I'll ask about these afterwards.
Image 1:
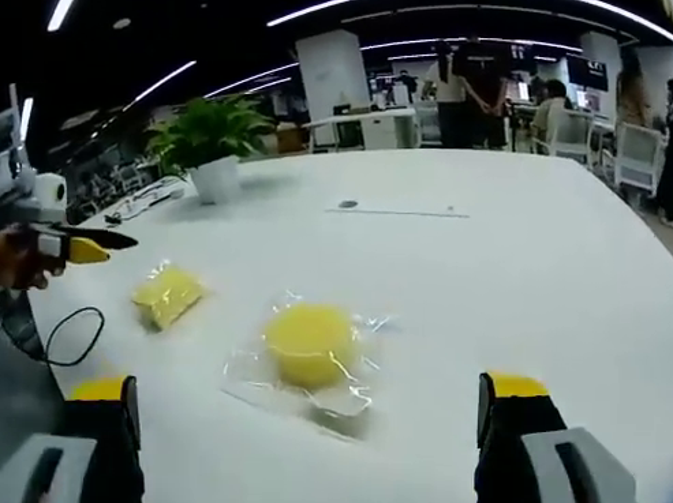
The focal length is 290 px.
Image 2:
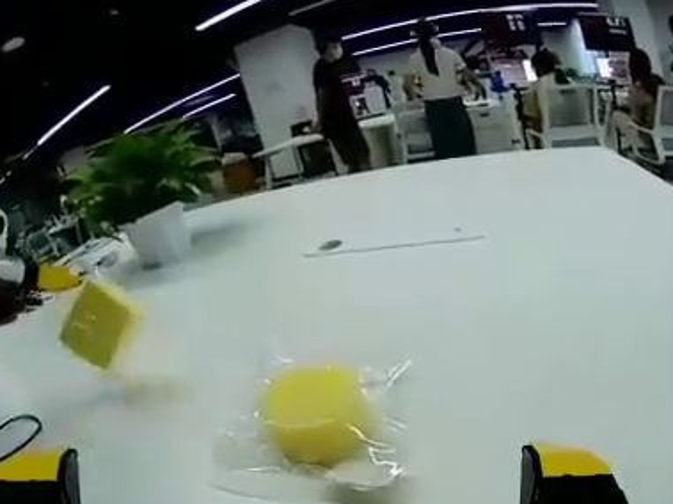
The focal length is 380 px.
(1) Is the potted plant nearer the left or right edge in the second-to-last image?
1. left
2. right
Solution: 1.
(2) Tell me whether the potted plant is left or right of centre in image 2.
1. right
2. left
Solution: 2.
